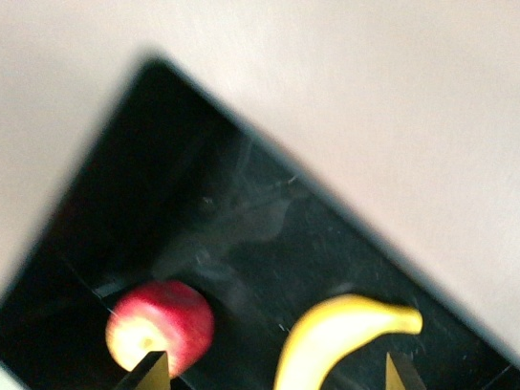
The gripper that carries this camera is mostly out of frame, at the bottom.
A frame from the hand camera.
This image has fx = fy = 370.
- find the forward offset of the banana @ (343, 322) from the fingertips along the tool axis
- Approximately 10.0 cm.
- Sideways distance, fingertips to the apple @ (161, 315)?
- 9.2 cm to the left.
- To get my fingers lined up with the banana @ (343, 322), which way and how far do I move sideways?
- 4.0 cm to the right.
